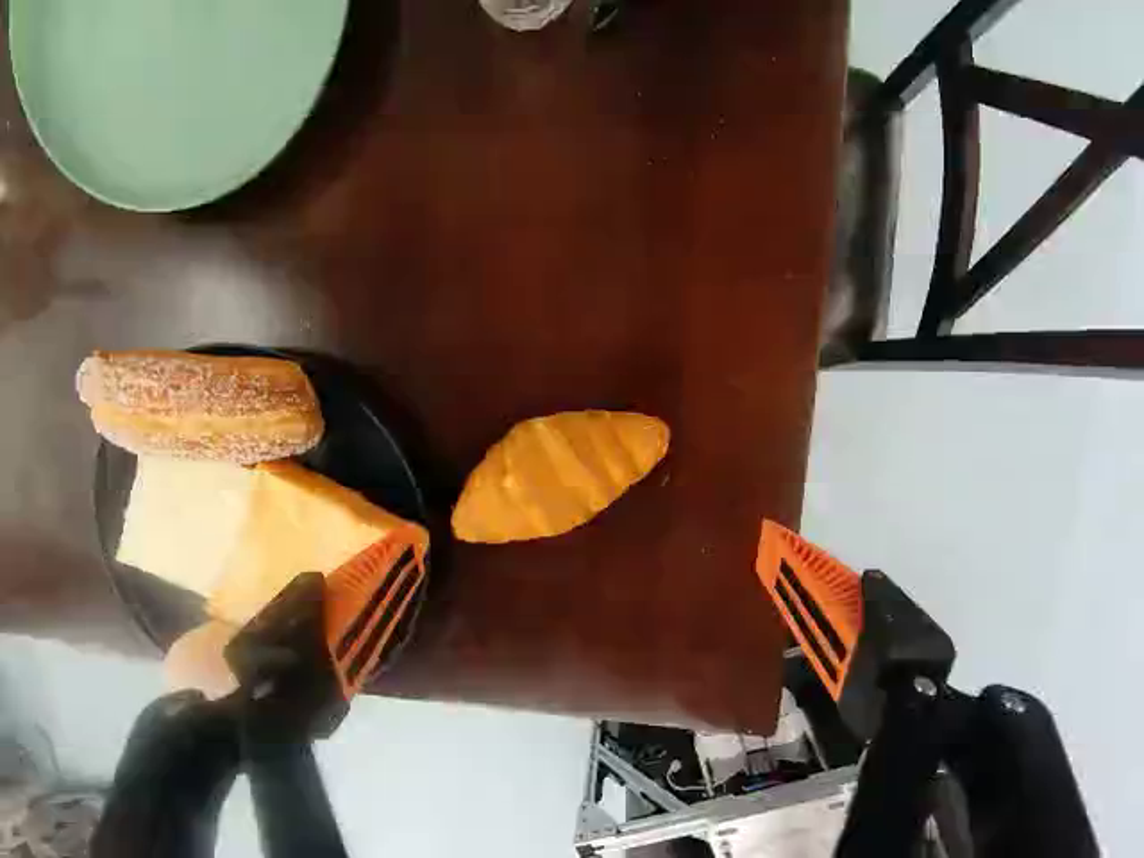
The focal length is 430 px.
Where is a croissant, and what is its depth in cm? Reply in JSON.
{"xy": [562, 476], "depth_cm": 23.3}
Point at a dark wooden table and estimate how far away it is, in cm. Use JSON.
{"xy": [715, 270], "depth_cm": 24.5}
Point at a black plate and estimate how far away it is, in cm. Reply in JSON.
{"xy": [363, 442], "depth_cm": 27.8}
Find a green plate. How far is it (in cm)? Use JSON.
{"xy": [179, 88], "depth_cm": 25.6}
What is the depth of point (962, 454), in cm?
91.8
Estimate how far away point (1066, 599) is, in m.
0.929
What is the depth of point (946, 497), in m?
0.933
